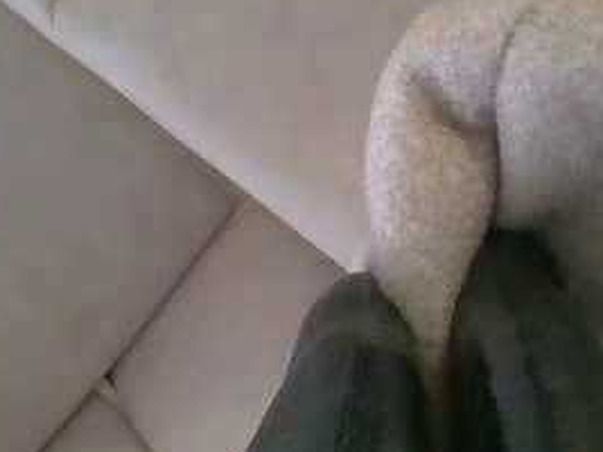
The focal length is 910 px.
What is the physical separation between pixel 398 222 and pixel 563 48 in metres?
0.021

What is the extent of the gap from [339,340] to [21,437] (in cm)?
95.9

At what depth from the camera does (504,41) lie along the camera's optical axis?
0.080 m

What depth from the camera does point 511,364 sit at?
0.069 meters

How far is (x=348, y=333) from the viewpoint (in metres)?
0.077

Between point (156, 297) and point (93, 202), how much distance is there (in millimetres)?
126

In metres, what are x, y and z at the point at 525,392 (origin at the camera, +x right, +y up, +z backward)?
(0.016, -0.012, -0.067)

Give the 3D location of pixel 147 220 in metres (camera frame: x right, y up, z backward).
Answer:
(-0.161, 0.005, -0.960)

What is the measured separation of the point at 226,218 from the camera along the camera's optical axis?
3.270 ft

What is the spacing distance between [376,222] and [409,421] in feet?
0.074

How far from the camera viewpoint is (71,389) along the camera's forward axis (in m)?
0.971

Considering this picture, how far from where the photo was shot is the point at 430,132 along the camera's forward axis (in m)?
0.083

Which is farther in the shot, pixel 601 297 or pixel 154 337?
pixel 154 337

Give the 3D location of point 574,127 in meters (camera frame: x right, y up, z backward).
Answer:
(0.024, 0.008, -0.077)

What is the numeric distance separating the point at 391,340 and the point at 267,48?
1.905 feet

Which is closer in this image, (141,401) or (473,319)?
(473,319)

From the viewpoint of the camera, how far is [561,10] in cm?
7.9

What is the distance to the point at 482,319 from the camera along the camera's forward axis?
0.074 m

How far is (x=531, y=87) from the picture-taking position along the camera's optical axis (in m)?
0.078
